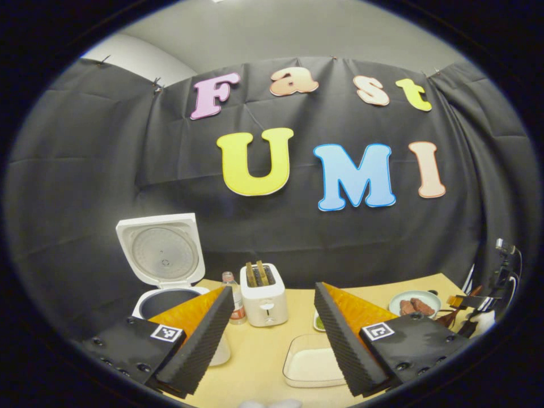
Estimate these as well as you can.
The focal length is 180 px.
What's the distance between the point at <124, 182> and the point at <382, 317>, in mm? -> 1112 mm or so.
From where this photo was taken, how far away is the point at <404, 199>, in mm? -> Roughly 687 mm from the viewpoint.
What's farther from the viewpoint: the point at <124, 182> or the point at <382, 317>? -> The point at <124, 182>, I'd say.
What distance is the point at <141, 252> from the camera at, in mm? -> Its depth is about 428 mm.
How far is the point at <351, 220> located from the point at <404, 199>, in mm? -> ~298 mm
Determine whether the point at <210, 132> is located at a distance greater than 420 mm from the camera. -> yes
